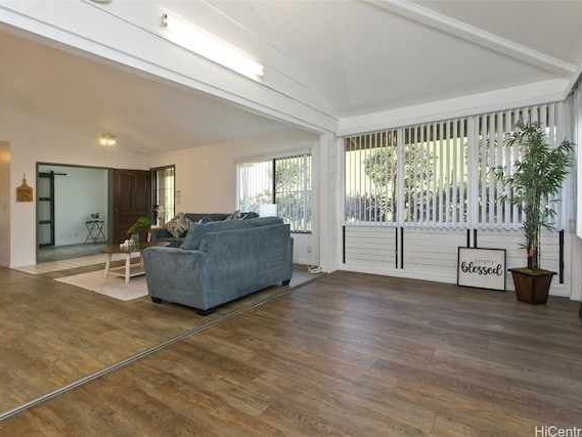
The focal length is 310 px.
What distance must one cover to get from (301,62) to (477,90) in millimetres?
2342

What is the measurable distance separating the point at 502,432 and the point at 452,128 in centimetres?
380

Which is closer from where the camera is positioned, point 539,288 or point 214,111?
point 539,288

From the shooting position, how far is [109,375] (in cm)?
206

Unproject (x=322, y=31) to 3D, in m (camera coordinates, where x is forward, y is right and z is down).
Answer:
(3.58, 0.37, -2.19)

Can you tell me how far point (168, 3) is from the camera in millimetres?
2578

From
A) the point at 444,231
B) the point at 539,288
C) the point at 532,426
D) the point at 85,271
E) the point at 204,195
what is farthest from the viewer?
the point at 204,195

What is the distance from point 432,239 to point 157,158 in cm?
706

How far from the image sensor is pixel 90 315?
3144mm

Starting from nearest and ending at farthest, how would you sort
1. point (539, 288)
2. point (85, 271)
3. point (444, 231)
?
1. point (539, 288)
2. point (444, 231)
3. point (85, 271)

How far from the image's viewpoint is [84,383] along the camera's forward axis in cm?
196

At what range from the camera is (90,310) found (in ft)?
10.8

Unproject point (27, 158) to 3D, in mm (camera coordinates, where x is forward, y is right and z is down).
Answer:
(6031, -5211, -1191)

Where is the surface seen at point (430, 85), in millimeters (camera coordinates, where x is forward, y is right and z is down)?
(4025, 1836, -1755)

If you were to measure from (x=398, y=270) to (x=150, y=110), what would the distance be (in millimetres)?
5082

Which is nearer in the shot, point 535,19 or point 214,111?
point 535,19

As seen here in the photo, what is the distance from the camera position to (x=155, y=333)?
2726 mm

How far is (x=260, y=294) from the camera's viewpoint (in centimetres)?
391

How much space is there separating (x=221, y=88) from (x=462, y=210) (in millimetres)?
3492

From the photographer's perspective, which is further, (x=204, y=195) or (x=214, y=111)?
(x=204, y=195)

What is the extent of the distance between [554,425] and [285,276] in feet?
10.1

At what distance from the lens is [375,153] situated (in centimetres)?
496

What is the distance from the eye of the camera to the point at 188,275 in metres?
3.14
